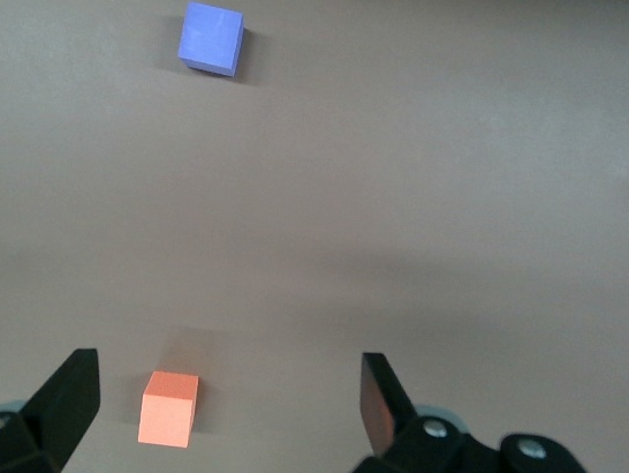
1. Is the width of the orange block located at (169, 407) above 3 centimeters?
Yes.
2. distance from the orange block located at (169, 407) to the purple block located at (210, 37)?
43.1 centimeters.
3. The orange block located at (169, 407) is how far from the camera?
53.3 centimeters.
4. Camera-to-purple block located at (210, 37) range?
47.8 centimeters.
